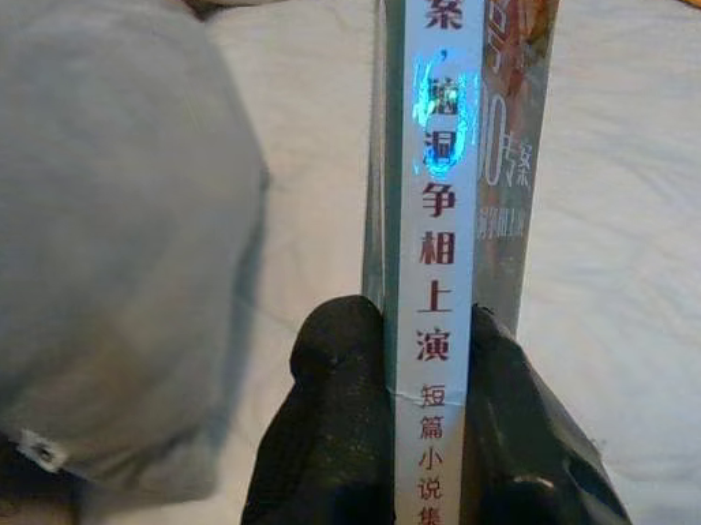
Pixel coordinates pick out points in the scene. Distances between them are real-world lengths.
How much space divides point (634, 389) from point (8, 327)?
365 millimetres

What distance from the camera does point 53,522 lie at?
0.32 meters

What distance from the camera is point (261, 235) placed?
0.56 meters

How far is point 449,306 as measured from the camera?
67 mm

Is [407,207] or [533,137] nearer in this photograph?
[407,207]

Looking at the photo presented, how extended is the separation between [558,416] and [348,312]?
0.03 metres

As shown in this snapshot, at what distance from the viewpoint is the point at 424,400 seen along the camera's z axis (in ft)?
0.22

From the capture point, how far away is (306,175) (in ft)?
2.08

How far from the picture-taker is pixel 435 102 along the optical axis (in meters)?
0.07

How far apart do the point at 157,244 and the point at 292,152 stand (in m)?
0.38

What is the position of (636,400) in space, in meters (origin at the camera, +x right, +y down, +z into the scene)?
(0.188, 0.091, 0.360)

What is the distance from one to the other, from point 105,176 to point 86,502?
20.5 centimetres

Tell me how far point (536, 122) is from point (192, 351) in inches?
10.01

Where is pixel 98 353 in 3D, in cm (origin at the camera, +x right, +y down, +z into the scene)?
(-12.7, 4.6, 28.2)

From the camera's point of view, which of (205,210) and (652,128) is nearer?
(205,210)

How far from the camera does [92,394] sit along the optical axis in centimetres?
28.2

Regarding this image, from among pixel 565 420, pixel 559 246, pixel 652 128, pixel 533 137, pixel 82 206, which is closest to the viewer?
pixel 565 420

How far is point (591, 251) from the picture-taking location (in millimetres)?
463

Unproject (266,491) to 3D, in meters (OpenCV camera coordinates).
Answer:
(-0.009, 0.025, 0.060)

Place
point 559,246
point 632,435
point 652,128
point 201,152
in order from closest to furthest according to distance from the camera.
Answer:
point 632,435 < point 201,152 < point 559,246 < point 652,128

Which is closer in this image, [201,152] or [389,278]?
[389,278]

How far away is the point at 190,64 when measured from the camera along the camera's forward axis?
0.46 meters

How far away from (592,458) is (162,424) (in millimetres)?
290
